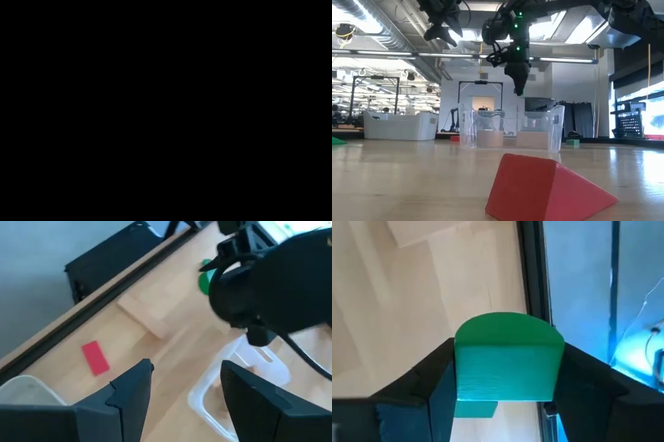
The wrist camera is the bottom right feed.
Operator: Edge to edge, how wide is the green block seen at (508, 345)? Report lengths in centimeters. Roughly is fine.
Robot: 4 centimeters
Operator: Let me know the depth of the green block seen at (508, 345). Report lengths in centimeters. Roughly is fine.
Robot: 9 centimeters
